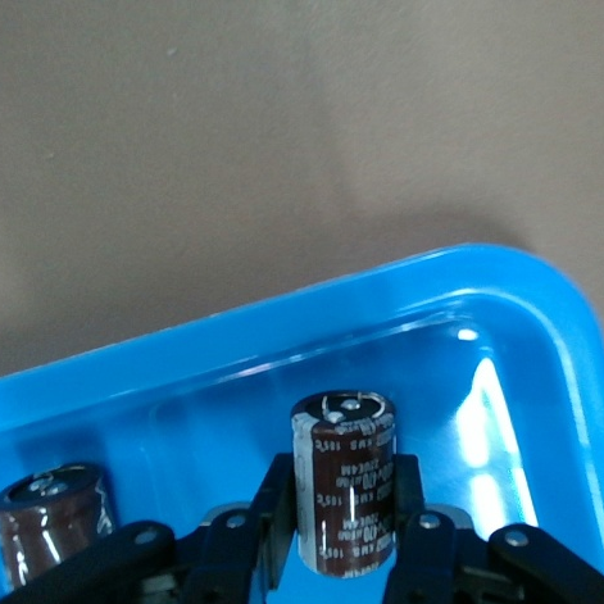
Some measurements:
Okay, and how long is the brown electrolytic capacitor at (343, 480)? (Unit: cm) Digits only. 5.2
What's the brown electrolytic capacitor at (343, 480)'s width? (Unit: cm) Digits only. 2.7
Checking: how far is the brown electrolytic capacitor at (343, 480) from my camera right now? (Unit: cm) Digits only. 13.3
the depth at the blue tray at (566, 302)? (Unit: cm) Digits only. 12.7
